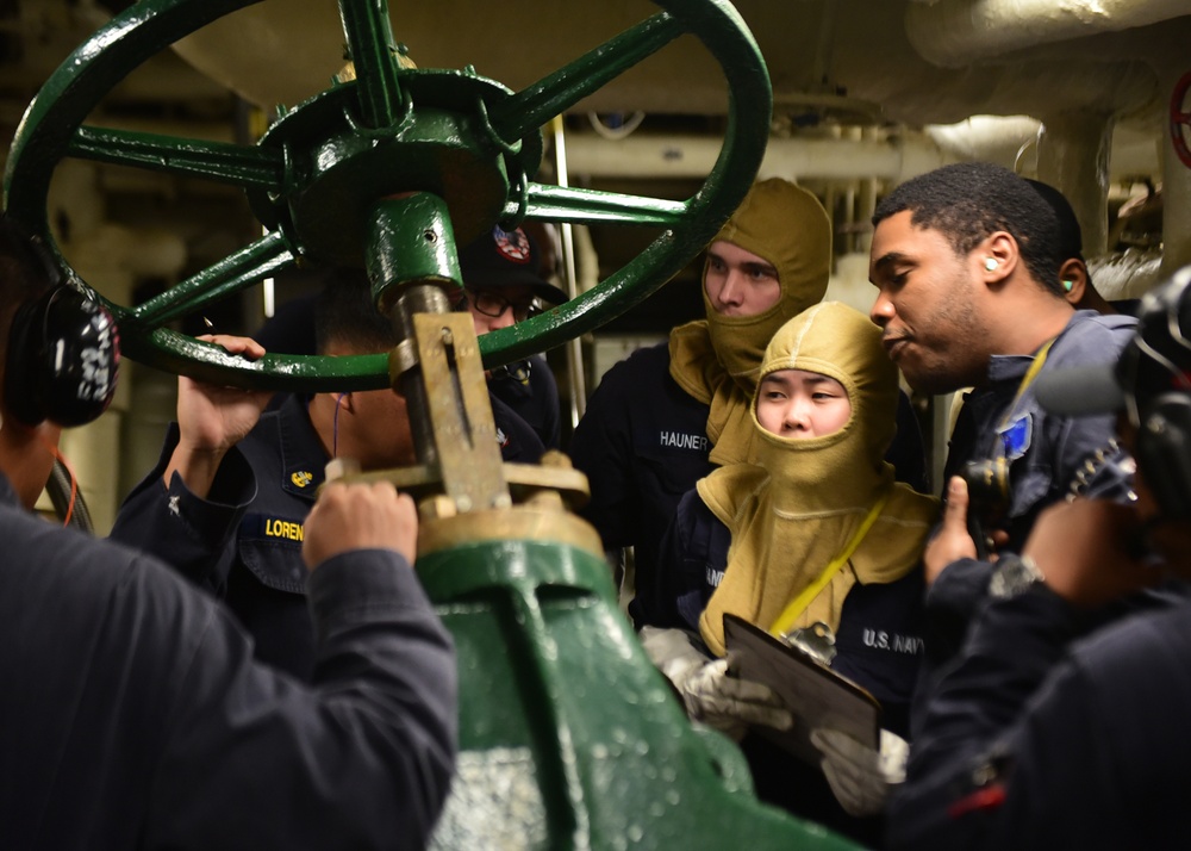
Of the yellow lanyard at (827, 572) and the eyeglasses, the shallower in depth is the yellow lanyard.
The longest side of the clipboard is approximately 0.26 m.
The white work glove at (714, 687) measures 0.10 m across.
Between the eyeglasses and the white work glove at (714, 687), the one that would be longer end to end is the white work glove.
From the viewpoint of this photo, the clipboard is 2.59 m away.
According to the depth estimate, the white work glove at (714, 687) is 2.74 m from the camera.
